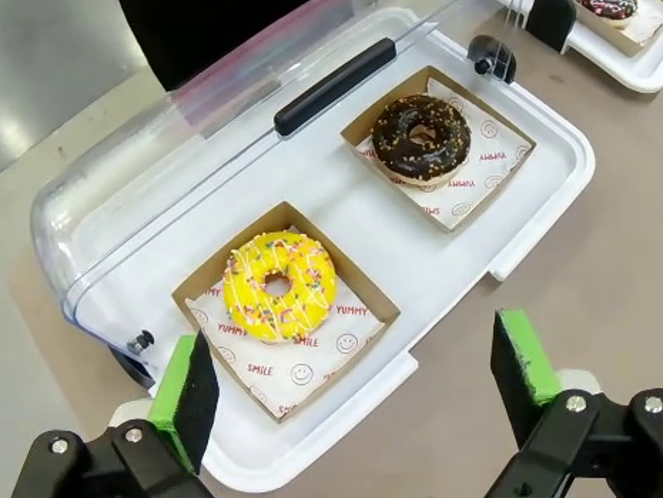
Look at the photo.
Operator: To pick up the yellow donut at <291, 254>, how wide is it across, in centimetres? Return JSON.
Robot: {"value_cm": 9.0}
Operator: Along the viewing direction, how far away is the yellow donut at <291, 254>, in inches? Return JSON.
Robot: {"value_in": 16.5}
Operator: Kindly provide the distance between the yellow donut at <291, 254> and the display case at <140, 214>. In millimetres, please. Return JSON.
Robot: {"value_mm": 163}
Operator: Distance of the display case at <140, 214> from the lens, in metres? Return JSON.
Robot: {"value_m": 0.280}
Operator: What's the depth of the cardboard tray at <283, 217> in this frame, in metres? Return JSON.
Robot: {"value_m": 0.454}
